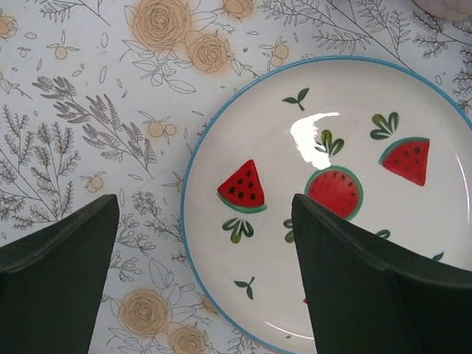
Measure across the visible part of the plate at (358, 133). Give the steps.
Physical span: about 20.4 cm
Edge pixels: (193, 269), (469, 120)
Apparent span = sqrt((469 - 193)^2 + (269 - 120)^2) = 314 px
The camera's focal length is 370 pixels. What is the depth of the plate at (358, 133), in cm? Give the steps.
Distance = focal length * physical span / apparent span = 370 * 20.4 / 314 = 24.0 cm
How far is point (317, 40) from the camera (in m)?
0.258
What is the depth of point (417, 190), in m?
0.248
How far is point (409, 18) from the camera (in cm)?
25.5
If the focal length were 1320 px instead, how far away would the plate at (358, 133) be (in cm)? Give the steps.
Distance = focal length * physical span / apparent span = 1320 * 20.4 / 314 = 85.8 cm
